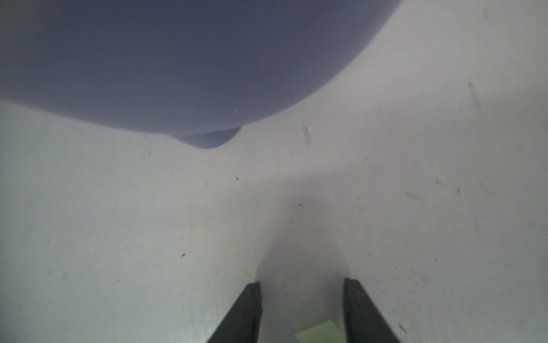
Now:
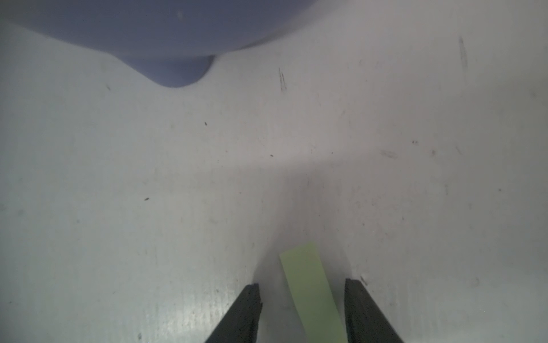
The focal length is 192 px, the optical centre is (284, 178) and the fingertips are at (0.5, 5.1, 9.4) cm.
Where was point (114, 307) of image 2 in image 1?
out of view
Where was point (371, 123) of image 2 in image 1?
[394, 166]
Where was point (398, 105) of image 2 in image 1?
[419, 146]
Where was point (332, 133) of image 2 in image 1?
[358, 180]
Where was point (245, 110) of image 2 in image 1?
[273, 164]
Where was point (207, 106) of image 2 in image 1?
[238, 162]
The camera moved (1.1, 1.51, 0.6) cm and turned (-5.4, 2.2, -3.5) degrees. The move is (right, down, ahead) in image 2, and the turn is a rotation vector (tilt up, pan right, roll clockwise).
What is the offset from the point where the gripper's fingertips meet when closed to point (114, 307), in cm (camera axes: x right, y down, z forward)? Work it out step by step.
Match in image 1: out of view, so can't triangulate
Depth ≈ 9.4 cm
Right of the camera ≈ -8.4 cm
Down from the camera ≈ 5.9 cm
From the fingertips = (right, down, depth) - fingertips = (-8.4, 5.9, 9.4) - (0.5, 5.1, 9.4) = (-8.9, 0.8, 0.0) cm
Between the fingers? no
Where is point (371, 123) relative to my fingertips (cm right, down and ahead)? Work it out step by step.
Match in image 1: (394, 166)
Lens distortion: small, but non-square pixels can throw off triangulation
Depth ≈ 10.4 cm
Right of the camera ≈ 4.7 cm
Down from the camera ≈ -2.8 cm
From the fingertips = (right, down, depth) - fingertips = (4.7, -2.8, 10.4) - (0.5, 5.1, 9.4) = (4.2, -7.9, 1.0) cm
Between the fingers? no
